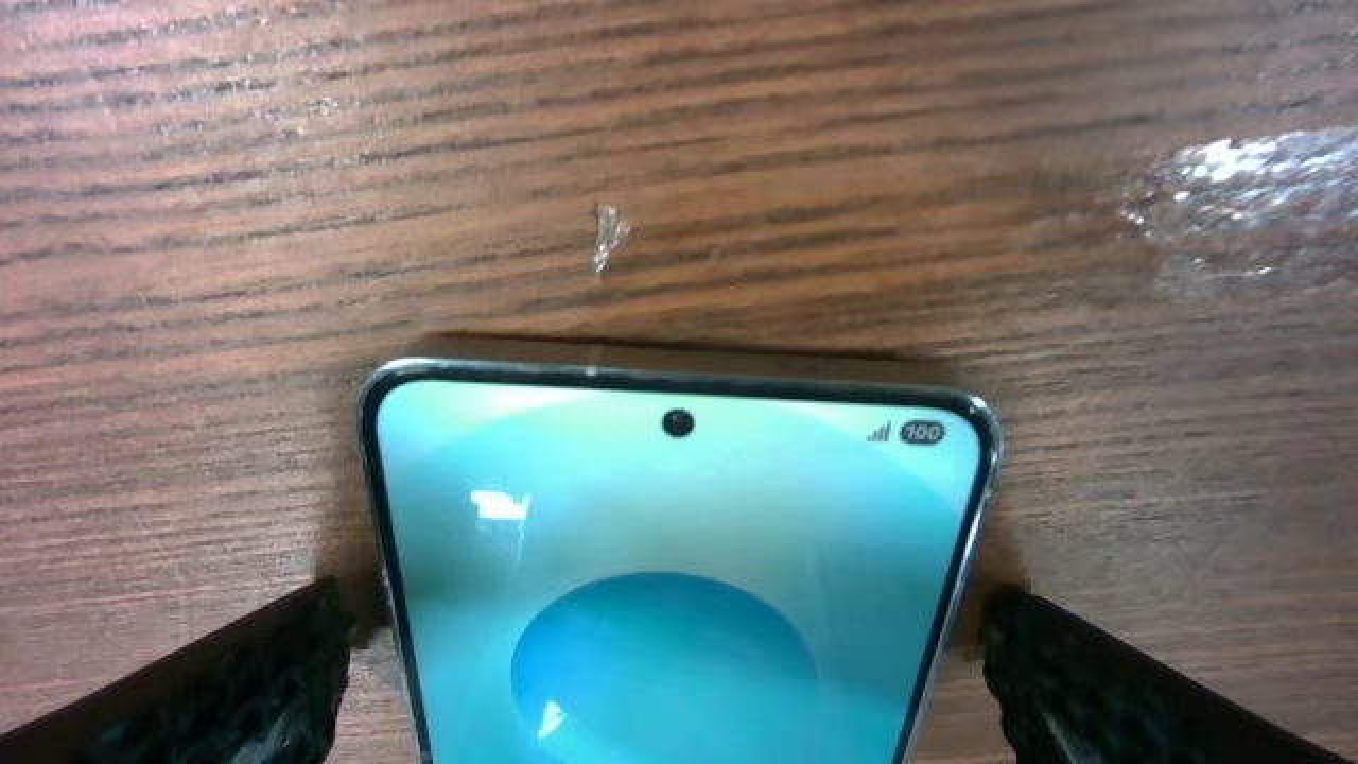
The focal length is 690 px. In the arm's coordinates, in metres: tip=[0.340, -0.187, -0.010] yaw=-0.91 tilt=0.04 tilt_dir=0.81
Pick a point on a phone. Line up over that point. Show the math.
Phone: at (675, 518)
Going straight down, the gripper lands at: (673, 627)
Error right in the image ~ -0.001 m
Error up in the image ~ 0.022 m
Image right, in the arm's axes = (cos(yaw), sin(yaw)) = (cos(-0.91), sin(-0.91)) = (0.614, -0.790)
Image up, in the arm's axes = (-sin(yaw), cos(yaw)) = (0.790, 0.614)
Move = error right * image right + error up * image up = -0.001 * (0.614, -0.790) + 0.022 * (0.790, 0.614) = (0.017, 0.014) m
New position = tip + move = (0.340, -0.187) + (0.017, 0.014) = (0.357, -0.173) m
Length of the move = sqrt(0.017**2 + 0.014**2) = 0.022 m
Lined up already (within 0.02 m)? 0.022 >= 0.02, so no
